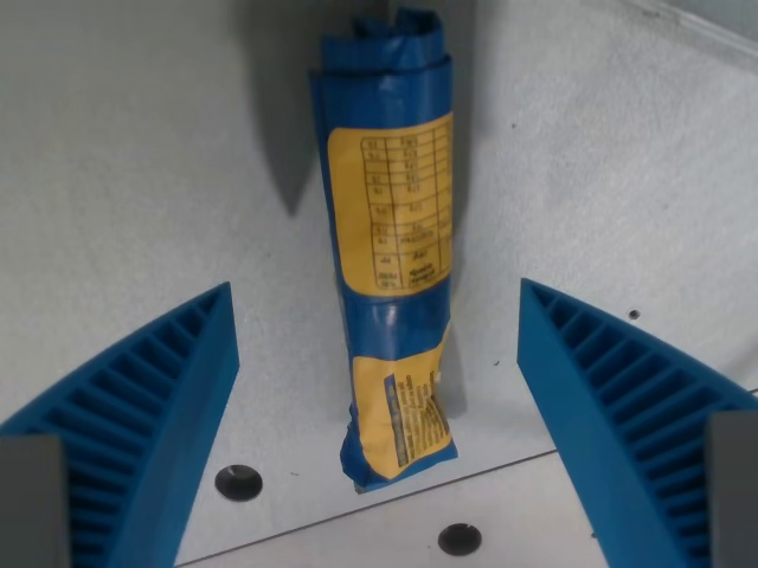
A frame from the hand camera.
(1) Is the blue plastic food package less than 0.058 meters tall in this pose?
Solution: Yes
